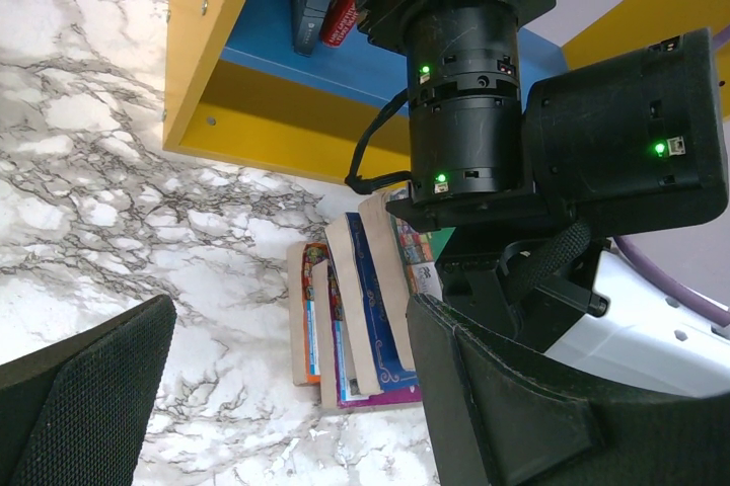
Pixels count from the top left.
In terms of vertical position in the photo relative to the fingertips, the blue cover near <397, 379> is further down.
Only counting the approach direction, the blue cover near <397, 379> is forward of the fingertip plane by 0.057 m.
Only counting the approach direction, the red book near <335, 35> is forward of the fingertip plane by 0.253 m.
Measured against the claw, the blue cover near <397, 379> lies right.
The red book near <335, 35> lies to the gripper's right.
